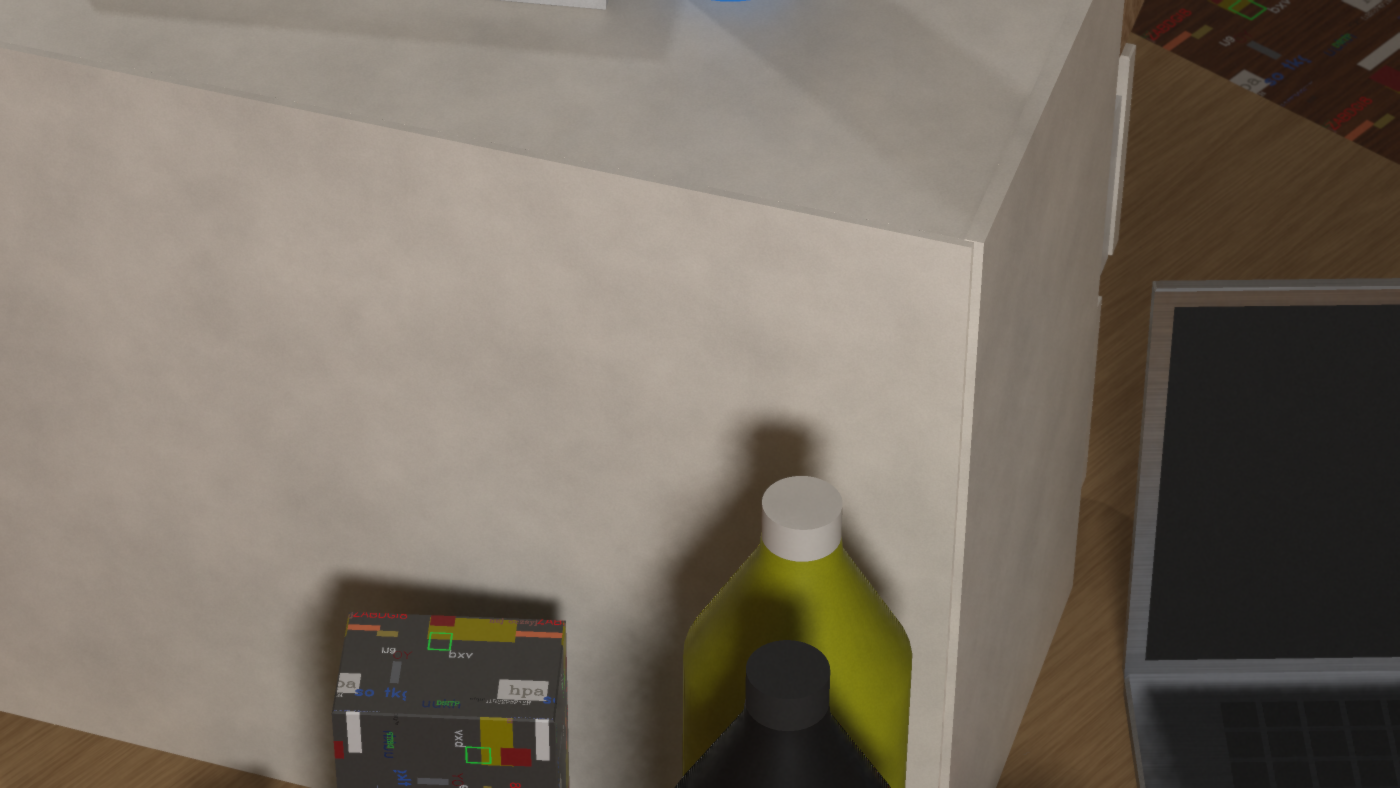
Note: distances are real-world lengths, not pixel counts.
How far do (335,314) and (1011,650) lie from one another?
352 mm

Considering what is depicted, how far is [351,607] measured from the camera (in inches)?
69.41

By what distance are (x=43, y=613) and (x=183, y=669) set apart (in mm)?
68

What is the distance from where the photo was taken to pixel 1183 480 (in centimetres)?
182.5

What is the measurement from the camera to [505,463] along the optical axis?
167.9cm

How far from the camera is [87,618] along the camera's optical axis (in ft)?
5.979

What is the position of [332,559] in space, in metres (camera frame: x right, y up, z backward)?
(-0.156, -0.070, -1.748)

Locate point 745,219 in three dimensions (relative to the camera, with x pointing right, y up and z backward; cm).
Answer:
(1.7, 6.6, -155.8)

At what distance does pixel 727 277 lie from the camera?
5.179ft

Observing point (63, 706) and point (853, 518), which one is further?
point (63, 706)

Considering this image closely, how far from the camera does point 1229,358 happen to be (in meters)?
1.788

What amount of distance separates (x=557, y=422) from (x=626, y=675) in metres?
0.136

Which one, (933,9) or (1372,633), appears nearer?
(933,9)

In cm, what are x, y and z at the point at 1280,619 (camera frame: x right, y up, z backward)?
(26.4, -10.2, -187.1)

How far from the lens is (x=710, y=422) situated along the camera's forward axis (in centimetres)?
162.9

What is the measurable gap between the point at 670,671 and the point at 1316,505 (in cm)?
31.4

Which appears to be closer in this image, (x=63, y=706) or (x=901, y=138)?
(x=901, y=138)

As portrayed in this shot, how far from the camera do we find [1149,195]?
7.153 feet

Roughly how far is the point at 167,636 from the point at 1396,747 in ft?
1.809

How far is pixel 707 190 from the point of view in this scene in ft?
5.108

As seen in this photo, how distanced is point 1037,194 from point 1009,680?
0.284 meters
